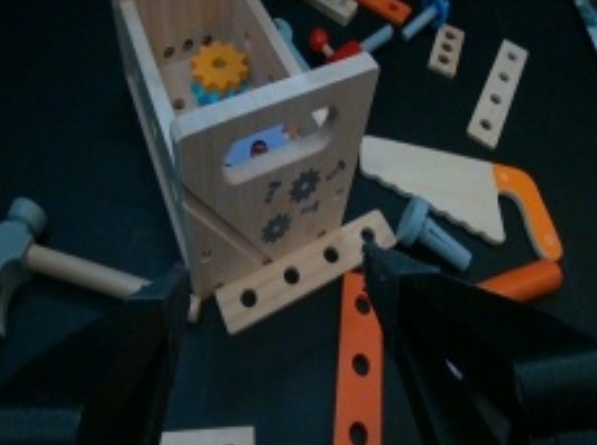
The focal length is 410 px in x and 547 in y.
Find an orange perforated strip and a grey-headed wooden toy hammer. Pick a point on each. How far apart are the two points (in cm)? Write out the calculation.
Orange perforated strip: at (358, 430), depth ≈ 25.3 cm
Grey-headed wooden toy hammer: at (9, 253), depth ≈ 26.8 cm
Offset across the image ≈ 24.2 cm
Depth offset = 26.8 − 25.3 = 1.5 cm
Distance = √(offset across the image² + depth offset²) = √(24.2² + 1.5²) = 24.2 cm
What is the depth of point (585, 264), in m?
0.325
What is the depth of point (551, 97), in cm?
41.8
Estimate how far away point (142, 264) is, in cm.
29.5
